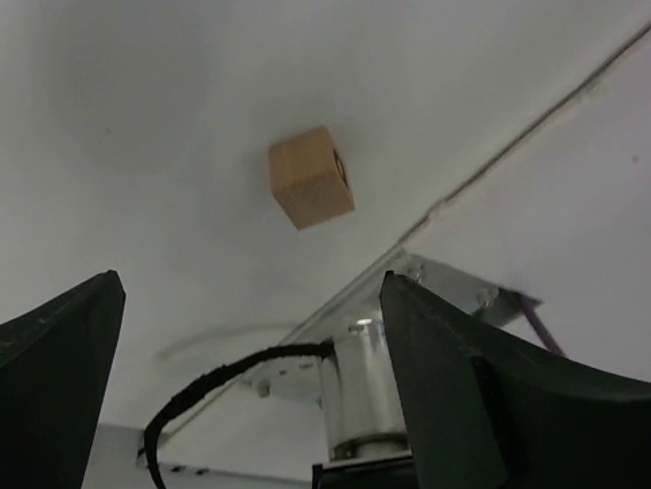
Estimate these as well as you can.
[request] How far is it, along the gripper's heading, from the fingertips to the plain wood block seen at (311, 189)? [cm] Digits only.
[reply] 7.5
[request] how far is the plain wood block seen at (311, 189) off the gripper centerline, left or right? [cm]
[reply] 2.4 to the right
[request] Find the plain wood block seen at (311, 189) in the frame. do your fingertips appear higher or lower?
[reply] lower
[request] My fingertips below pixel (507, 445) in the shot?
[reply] no
